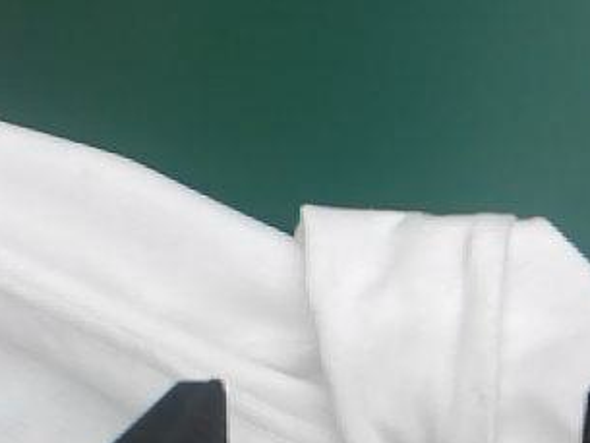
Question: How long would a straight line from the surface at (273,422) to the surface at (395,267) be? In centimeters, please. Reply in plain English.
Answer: The real-world distance between the surface at (273,422) and the surface at (395,267) is approximately 5.3 cm.

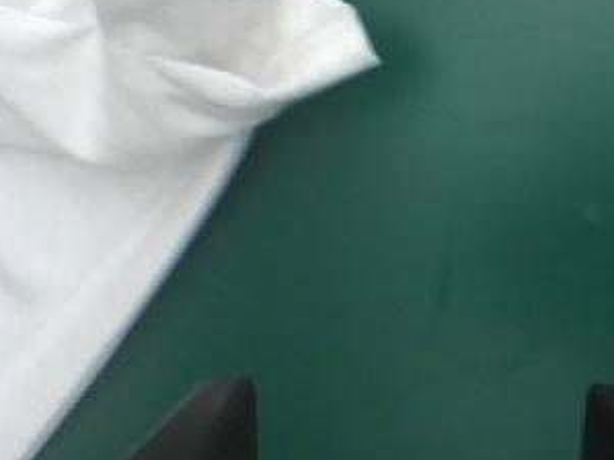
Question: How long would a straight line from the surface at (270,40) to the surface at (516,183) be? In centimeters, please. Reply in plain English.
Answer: The real-world distance between the surface at (270,40) and the surface at (516,183) is approximately 6.6 cm.

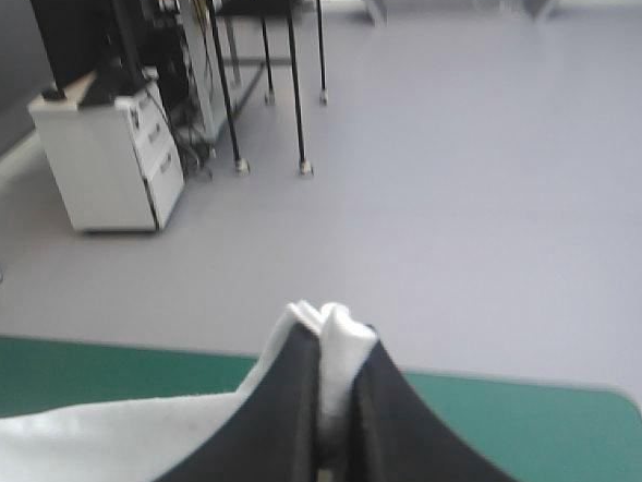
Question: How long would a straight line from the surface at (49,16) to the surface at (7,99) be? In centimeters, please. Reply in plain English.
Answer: The real-world distance between the surface at (49,16) and the surface at (7,99) is approximately 162.9 cm.

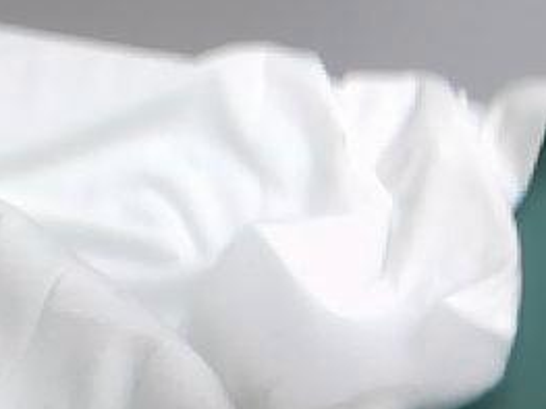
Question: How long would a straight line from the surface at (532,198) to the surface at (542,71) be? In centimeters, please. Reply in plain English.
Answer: The real-world distance between the surface at (532,198) and the surface at (542,71) is approximately 8.1 cm.

